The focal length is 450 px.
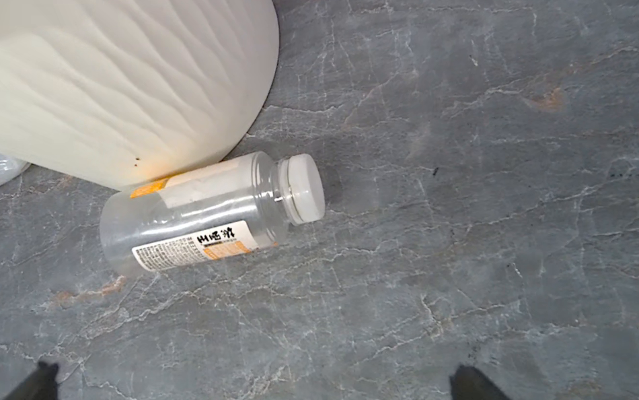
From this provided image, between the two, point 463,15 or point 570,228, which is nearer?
point 570,228

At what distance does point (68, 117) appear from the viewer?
214mm

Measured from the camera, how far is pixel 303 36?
1.153 feet

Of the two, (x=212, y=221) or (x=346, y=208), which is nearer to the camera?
(x=212, y=221)

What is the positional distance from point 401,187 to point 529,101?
91 mm

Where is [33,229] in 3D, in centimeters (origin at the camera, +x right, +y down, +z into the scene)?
(-26.1, 2.6, 38.6)

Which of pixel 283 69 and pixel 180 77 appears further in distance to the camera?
pixel 283 69

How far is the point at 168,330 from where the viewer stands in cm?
32.8

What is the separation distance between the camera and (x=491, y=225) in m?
0.29

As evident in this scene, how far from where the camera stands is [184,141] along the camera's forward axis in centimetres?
28.9

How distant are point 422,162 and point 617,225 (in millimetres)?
103

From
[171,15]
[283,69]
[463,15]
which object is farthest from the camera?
[283,69]

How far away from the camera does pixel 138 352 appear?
12.99 inches

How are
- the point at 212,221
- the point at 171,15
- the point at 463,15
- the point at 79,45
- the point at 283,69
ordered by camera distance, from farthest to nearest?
the point at 283,69, the point at 463,15, the point at 212,221, the point at 171,15, the point at 79,45

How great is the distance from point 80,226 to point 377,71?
0.27 metres

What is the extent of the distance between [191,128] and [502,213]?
194mm

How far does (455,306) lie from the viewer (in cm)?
28.3

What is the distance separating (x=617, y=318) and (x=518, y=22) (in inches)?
6.74

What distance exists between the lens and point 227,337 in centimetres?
31.5

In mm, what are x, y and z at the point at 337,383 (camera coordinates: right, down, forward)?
(7, 99, 291)

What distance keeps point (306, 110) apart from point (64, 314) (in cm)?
24.7

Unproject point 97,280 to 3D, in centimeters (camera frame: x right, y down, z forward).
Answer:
(-18.0, 6.0, 35.4)

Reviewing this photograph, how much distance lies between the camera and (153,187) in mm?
294
